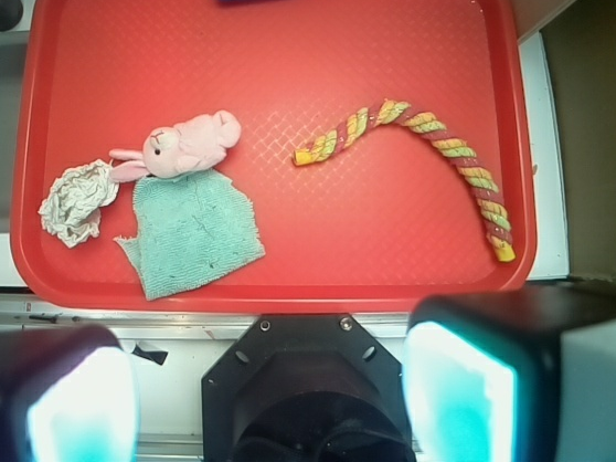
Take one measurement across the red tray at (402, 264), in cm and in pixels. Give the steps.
Real span ~ 41.0 cm
Edge pixels: (19, 129), (527, 129)
Span in the image = 527 - 19 = 508 px
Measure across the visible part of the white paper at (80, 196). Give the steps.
Real span ~ 6.4 cm
Edge pixels: (59, 239), (99, 159)
Span in the image = sqrt((99 - 59)**2 + (239 - 159)**2) = 89 px
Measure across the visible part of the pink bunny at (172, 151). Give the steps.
Real span ~ 10.0 cm
Edge pixels: (113, 170), (241, 130)
Span in the image = sqrt((241 - 113)**2 + (170 - 130)**2) = 134 px
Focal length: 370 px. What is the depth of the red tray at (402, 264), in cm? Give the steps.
Distance = focal length * real span / span in the image = 370 * 41.0 / 508 = 29.9 cm
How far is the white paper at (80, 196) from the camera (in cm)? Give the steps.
Distance = focal length * real span / span in the image = 370 * 6.4 / 89 = 26.6 cm
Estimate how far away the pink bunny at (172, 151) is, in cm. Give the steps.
Distance = focal length * real span / span in the image = 370 * 10.0 / 134 = 27.6 cm
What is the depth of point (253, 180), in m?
0.287
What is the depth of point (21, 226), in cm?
27.5
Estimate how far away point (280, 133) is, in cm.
29.2
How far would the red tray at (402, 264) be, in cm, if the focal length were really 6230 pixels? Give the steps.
Distance = focal length * real span / span in the image = 6230 * 41.0 / 508 = 502.8 cm
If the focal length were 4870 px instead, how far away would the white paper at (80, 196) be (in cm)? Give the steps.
Distance = focal length * real span / span in the image = 4870 * 6.4 / 89 = 350.2 cm
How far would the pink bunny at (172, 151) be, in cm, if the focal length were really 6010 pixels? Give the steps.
Distance = focal length * real span / span in the image = 6010 * 10.0 / 134 = 448.5 cm
